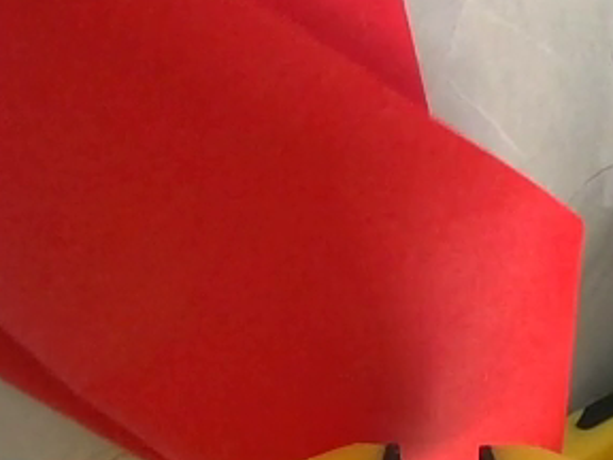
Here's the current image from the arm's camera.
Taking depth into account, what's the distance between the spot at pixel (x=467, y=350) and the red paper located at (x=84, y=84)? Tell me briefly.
62 millimeters or so.
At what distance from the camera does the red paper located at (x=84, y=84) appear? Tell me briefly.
Estimated at 77 millimeters.
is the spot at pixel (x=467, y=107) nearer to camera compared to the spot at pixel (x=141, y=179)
Nope.
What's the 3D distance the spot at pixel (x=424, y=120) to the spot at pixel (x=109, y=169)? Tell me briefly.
Best guess: 38 millimeters.
